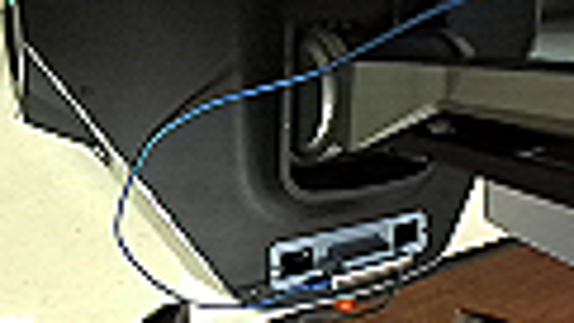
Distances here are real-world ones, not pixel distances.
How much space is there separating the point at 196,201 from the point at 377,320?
2.690 ft

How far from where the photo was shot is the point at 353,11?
20.12 inches

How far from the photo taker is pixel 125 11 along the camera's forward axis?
1.201 feet

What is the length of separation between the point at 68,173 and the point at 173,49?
38.2 centimetres

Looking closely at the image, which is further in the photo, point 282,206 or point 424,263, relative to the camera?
point 424,263

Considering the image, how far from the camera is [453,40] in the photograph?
435 mm

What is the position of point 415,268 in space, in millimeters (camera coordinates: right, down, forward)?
(166, 139, 591)

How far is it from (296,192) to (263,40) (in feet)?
0.50

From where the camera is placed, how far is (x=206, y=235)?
0.43 meters

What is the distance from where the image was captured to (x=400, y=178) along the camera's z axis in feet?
1.66

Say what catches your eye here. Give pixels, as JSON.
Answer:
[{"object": "thin blue cable", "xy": [215, 106]}]

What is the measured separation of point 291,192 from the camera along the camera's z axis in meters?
0.43

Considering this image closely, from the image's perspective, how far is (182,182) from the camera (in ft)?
1.33

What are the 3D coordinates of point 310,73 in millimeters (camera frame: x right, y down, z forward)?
(19, -71, 349)

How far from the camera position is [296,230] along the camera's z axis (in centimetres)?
47.7

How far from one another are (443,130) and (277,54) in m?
0.16

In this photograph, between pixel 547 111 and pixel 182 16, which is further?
pixel 182 16

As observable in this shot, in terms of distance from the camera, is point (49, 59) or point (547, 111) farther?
point (49, 59)
